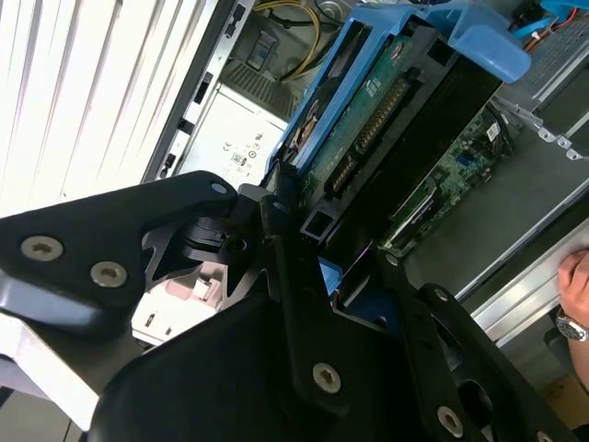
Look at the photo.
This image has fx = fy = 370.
Q: Is the disk at (368, 121) less than 18 cm from the camera?
A: yes
Q: Could you estimate how far the surface at (442, 417) is from the camera?
A: 7 cm
Q: How far from the camera would you say the watch at (572, 326) is?
A: 60 cm
Q: Camera-to-surface at (163, 157) range?
A: 32 cm
